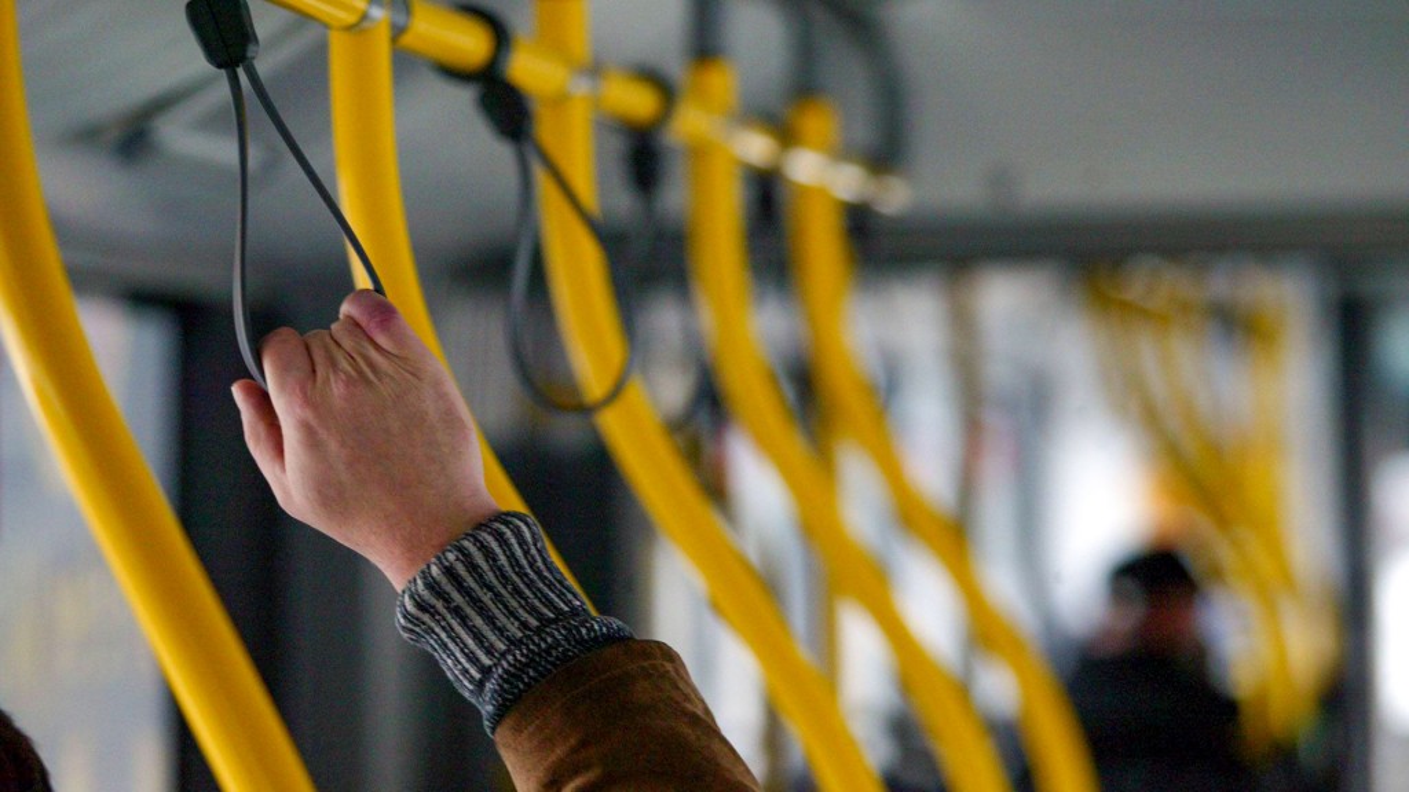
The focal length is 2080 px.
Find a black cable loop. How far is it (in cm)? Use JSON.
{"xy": [527, 275], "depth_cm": 123.0}
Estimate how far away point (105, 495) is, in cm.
82.2
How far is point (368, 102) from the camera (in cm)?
97.9
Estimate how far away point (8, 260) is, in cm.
82.5
